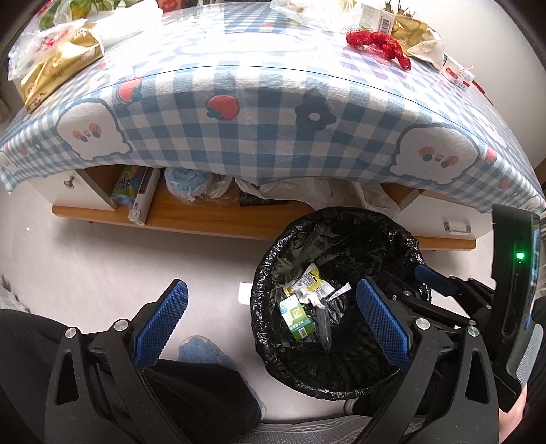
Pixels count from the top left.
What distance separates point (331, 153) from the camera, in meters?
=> Around 0.167 metres
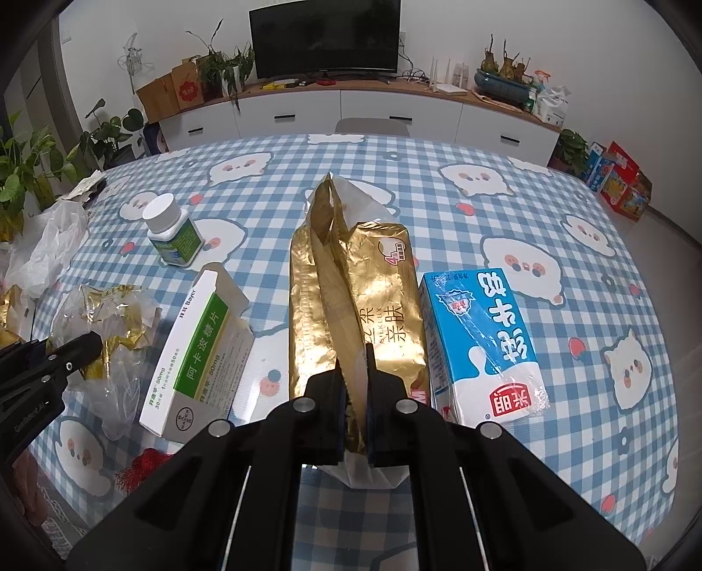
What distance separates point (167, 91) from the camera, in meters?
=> Around 0.879 metres
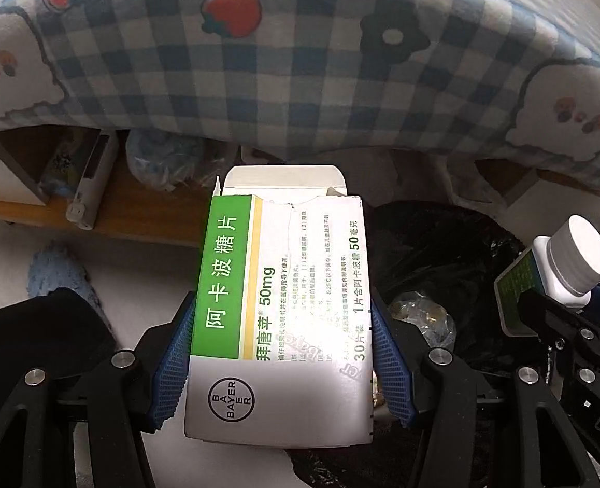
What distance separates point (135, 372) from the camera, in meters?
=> Around 0.070 metres
